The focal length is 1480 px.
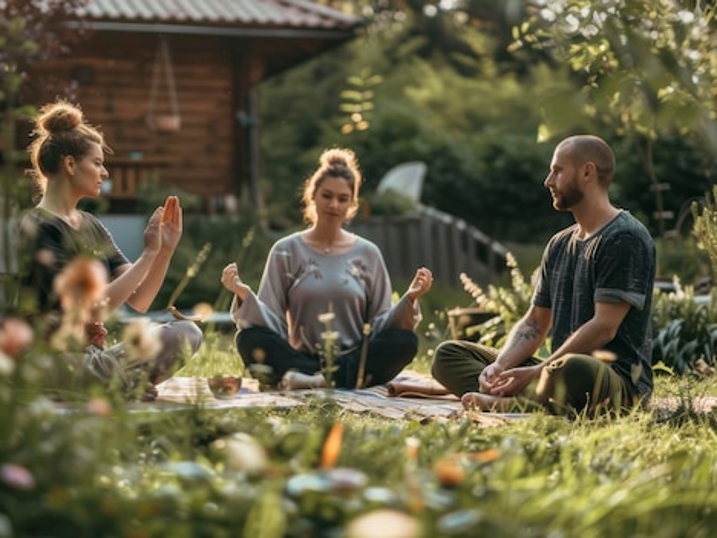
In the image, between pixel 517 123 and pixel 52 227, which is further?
pixel 517 123

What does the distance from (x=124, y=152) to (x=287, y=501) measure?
47.8 feet

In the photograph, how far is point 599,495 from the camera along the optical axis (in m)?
3.11

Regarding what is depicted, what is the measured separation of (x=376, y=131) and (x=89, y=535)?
20.6m

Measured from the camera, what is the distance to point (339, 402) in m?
6.32

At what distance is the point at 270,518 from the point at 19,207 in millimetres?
1250

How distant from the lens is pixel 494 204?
21104mm

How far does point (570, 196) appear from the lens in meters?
6.12

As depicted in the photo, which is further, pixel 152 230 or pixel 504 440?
pixel 152 230

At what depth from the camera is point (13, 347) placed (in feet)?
9.16

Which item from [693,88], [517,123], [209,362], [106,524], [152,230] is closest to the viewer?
[106,524]

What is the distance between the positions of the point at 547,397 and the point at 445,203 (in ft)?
49.8

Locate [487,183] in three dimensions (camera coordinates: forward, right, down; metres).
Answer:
(20.95, 1.83, -1.21)

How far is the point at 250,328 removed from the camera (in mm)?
7232

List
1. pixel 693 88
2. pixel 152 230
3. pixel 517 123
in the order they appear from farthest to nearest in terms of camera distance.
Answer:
pixel 517 123, pixel 152 230, pixel 693 88

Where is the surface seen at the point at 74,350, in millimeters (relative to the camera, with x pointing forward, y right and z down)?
(3202, -616, 176)

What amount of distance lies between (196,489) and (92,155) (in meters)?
3.13

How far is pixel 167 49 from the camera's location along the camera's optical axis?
17.4m

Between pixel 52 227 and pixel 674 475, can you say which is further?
pixel 52 227

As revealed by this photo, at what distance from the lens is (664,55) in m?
3.09

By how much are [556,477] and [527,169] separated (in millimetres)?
17269

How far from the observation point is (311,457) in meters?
3.24

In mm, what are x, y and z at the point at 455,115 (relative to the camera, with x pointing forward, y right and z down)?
(28025, 1840, -2899)
